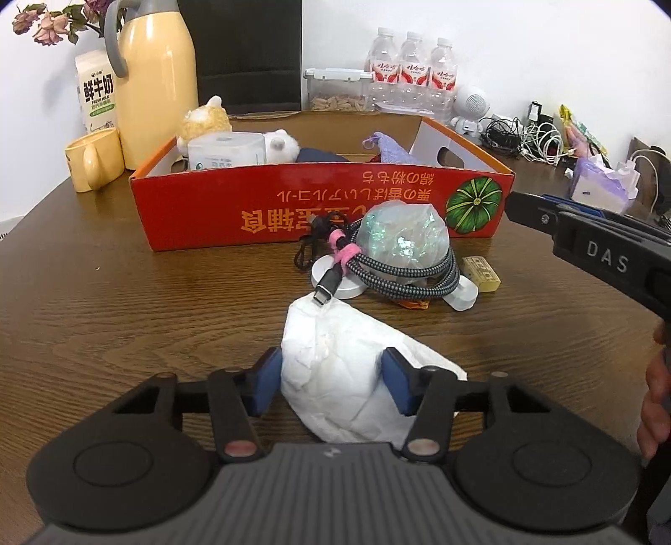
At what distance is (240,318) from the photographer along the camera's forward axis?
0.195 meters

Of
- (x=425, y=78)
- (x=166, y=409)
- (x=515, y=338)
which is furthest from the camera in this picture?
(x=425, y=78)

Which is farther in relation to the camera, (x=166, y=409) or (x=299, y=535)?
(x=166, y=409)

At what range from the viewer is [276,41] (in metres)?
0.413

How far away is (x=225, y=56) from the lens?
16.77 inches

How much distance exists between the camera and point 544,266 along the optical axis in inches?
10.15

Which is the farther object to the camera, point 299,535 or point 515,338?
point 515,338

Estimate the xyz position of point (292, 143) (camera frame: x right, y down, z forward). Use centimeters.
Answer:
(-4.4, -14.5, 30.8)

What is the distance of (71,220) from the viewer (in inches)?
11.55

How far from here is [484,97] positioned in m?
0.535

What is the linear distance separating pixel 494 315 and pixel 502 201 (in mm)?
119

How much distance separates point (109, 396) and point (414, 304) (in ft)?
0.667

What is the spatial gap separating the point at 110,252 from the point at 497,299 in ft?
1.128

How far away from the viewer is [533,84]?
55.2 cm

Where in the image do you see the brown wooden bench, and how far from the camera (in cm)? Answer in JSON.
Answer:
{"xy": [126, 302], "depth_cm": 19.7}

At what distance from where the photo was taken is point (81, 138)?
0.355 meters

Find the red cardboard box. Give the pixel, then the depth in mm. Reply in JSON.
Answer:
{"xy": [319, 206], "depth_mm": 238}

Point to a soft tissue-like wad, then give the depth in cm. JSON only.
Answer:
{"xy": [336, 369], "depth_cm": 13.4}

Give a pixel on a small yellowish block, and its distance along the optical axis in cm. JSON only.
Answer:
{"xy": [481, 268], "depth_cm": 22.7}

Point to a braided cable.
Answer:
[403, 273]

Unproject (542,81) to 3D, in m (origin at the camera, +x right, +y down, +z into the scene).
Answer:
(0.529, -0.506, 0.542)

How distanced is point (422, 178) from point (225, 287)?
171 millimetres
